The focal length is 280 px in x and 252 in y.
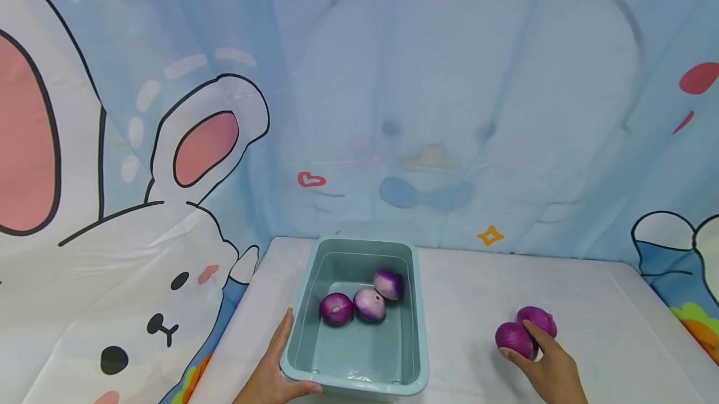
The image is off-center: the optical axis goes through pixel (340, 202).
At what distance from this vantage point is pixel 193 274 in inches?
21.24

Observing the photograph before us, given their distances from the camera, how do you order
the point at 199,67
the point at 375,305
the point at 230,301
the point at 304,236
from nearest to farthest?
the point at 199,67 < the point at 375,305 < the point at 230,301 < the point at 304,236

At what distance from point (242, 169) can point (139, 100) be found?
0.26 m

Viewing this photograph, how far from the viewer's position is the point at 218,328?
61.8 cm

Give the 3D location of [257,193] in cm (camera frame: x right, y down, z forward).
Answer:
(-22.0, -2.5, 73.0)

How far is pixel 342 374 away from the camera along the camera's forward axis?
0.55 meters

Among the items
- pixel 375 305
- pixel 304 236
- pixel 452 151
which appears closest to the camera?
pixel 452 151

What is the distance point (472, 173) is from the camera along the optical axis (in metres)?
0.59

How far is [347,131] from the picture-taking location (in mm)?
573

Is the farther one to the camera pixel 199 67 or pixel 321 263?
pixel 321 263

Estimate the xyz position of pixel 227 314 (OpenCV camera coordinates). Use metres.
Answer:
(-0.268, 0.296, 0.655)

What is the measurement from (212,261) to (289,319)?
0.23 metres

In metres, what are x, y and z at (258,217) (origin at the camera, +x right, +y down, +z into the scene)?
(-0.230, 0.046, 0.772)

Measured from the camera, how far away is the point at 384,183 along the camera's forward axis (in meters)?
0.68

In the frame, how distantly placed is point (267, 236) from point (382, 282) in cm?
40.5

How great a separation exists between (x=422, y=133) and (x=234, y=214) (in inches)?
17.90

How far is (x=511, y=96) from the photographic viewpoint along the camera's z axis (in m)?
0.46

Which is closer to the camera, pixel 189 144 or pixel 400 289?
pixel 189 144

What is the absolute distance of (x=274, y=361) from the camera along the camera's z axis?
416 millimetres

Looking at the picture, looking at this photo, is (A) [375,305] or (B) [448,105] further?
(A) [375,305]

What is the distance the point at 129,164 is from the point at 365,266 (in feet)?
1.71

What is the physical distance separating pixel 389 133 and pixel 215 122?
1.112 feet

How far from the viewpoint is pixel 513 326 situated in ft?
1.67
